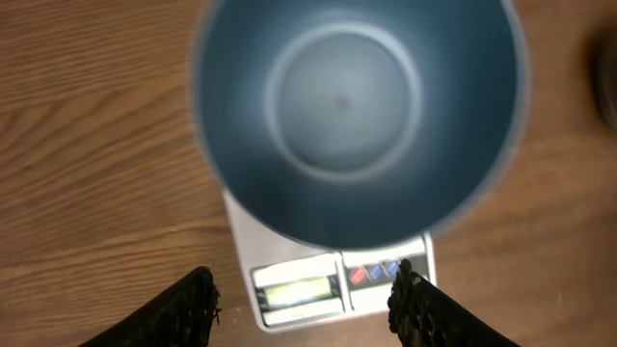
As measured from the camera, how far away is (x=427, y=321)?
0.075 m

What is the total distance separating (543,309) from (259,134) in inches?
11.66

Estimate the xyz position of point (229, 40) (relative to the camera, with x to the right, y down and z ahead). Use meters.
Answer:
(-0.046, -0.077, 0.178)

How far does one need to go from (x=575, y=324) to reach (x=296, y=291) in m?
0.258

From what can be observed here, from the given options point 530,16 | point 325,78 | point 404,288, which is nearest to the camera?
point 404,288

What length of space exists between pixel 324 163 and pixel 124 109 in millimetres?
169

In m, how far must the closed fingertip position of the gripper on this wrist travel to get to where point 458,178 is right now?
0.131

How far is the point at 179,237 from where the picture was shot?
0.265 m

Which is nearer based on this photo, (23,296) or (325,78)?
(325,78)

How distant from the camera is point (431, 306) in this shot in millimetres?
73

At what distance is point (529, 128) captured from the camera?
10.42 inches

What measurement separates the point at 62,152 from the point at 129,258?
10.4 cm

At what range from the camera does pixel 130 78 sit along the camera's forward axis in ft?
0.826

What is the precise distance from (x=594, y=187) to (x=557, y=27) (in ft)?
0.463

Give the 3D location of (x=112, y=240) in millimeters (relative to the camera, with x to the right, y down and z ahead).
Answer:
(-168, 56, 264)

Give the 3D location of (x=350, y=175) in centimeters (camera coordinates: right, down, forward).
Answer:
(3.1, 0.1, 23.8)

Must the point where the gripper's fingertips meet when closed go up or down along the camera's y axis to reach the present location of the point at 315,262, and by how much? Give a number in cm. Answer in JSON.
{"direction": "down", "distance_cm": 3.7}

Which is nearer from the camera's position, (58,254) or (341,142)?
(341,142)

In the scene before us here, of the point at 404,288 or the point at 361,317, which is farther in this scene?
the point at 361,317

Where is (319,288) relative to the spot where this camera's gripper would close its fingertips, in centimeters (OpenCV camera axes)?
(0.9, 5.9, 16.0)

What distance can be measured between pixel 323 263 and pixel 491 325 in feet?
0.559

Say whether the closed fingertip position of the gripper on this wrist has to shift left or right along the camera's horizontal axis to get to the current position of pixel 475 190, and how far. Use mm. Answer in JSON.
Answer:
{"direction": "right", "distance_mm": 92}

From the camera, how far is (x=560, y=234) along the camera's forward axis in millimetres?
275

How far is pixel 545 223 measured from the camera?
274 millimetres

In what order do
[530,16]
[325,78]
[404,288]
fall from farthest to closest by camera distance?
[530,16], [325,78], [404,288]

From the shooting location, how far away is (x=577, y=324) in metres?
0.283

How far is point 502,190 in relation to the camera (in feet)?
0.884
